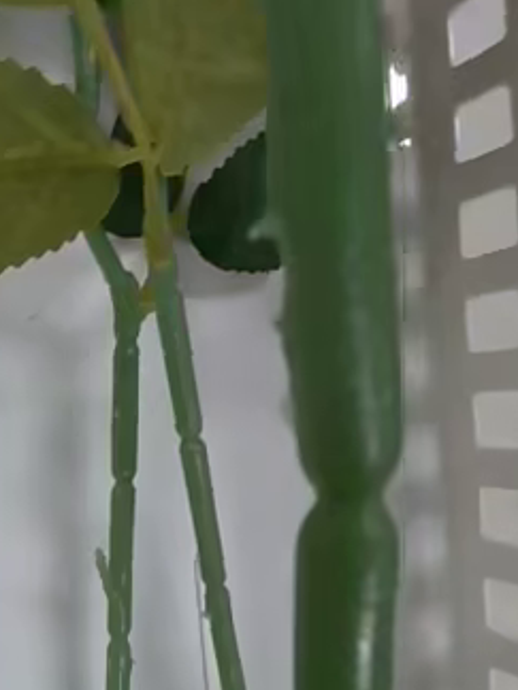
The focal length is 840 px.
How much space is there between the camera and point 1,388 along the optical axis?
0.626ft

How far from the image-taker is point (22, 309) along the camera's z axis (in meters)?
0.194

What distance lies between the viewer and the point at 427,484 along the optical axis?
227 mm

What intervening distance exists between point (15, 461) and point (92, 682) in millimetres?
56

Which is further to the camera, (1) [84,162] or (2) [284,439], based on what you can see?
(2) [284,439]

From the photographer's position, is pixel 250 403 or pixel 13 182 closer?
pixel 13 182

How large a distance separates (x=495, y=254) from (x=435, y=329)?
0.028 meters

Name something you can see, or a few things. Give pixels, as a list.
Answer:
- green stem [331,382]

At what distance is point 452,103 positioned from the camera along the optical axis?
223 mm

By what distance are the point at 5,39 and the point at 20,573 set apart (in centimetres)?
12.1

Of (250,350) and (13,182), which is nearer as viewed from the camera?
(13,182)

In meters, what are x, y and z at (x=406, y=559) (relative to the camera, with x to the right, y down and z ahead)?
(0.040, 0.059, 0.224)

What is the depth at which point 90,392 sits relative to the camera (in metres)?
0.197

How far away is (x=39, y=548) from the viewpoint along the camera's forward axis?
191 millimetres

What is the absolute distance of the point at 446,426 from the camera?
227mm

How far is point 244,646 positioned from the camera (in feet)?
0.671

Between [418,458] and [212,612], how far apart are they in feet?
0.229

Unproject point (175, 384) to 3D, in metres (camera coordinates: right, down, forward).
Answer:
(-0.020, 0.010, 0.203)
